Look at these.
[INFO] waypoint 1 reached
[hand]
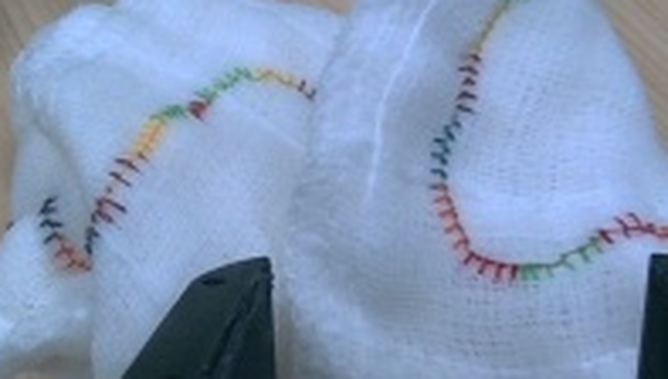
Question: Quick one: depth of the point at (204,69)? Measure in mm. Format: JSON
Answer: {"answer_mm": 145}

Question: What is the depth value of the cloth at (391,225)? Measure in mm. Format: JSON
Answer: {"answer_mm": 103}

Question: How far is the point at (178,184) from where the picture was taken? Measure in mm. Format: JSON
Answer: {"answer_mm": 115}

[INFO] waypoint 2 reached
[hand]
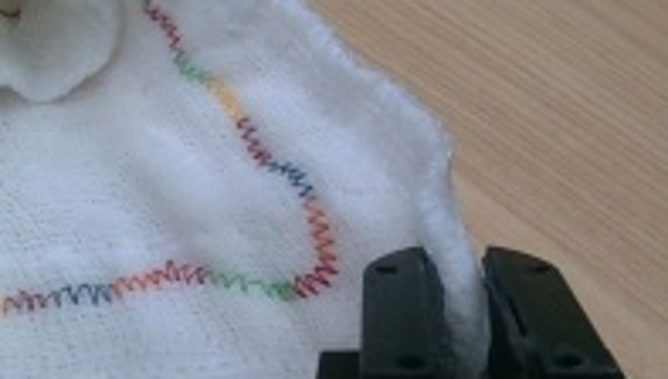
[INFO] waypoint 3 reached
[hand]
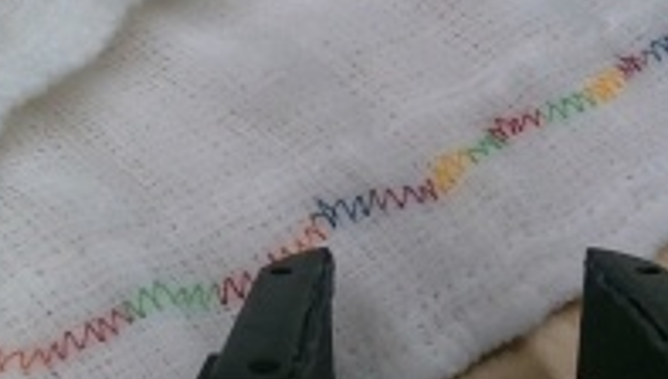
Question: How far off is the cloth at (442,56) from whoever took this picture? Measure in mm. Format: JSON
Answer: {"answer_mm": 140}

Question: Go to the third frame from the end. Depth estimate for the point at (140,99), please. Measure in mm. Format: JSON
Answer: {"answer_mm": 129}

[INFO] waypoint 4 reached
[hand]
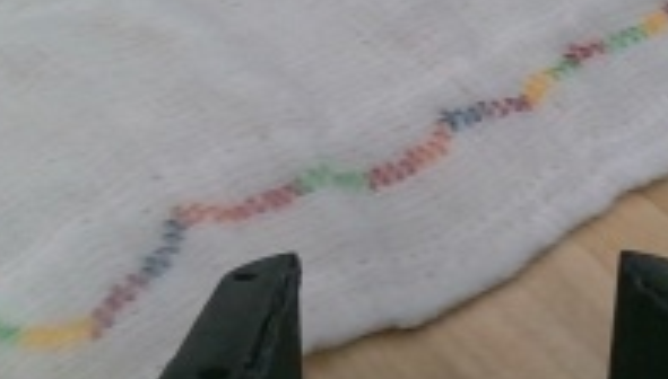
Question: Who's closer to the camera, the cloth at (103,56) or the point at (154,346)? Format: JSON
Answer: {"answer": "point at (154,346)"}

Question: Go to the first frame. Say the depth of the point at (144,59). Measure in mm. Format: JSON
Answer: {"answer_mm": 139}

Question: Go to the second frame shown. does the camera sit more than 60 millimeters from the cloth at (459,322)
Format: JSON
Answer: {"answer": true}

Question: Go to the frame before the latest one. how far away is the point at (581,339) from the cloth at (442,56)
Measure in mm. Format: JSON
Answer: {"answer_mm": 67}

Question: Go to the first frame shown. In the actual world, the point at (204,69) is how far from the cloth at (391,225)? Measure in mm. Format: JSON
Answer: {"answer_mm": 60}

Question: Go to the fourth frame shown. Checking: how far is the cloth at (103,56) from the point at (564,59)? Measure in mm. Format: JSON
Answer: {"answer_mm": 97}

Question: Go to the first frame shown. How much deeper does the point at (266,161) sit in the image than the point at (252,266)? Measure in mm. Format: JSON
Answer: {"answer_mm": 26}

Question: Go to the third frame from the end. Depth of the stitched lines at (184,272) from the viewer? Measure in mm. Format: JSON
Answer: {"answer_mm": 127}

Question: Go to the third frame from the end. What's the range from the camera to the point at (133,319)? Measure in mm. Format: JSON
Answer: {"answer_mm": 119}

